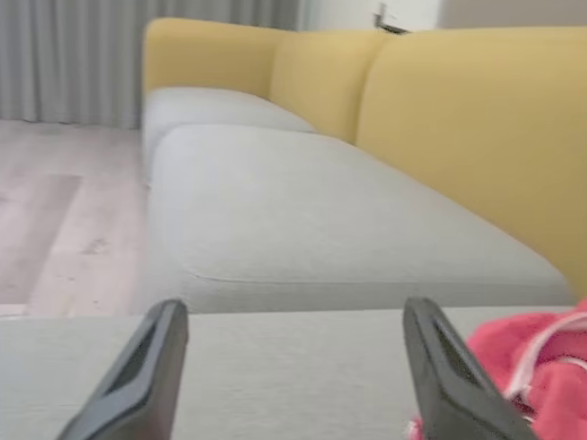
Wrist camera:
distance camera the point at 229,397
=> 32.0 cm
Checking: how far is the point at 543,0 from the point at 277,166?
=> 87.5 cm
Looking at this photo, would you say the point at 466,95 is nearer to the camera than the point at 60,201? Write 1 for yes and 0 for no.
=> 1
